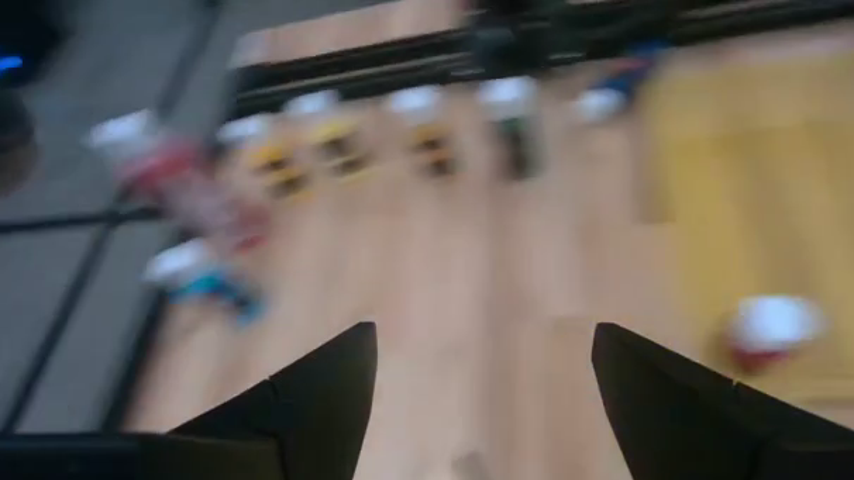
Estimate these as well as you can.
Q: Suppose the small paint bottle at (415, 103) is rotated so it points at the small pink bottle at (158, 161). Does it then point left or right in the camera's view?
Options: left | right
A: left
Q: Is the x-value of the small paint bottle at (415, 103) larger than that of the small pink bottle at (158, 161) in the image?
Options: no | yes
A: yes
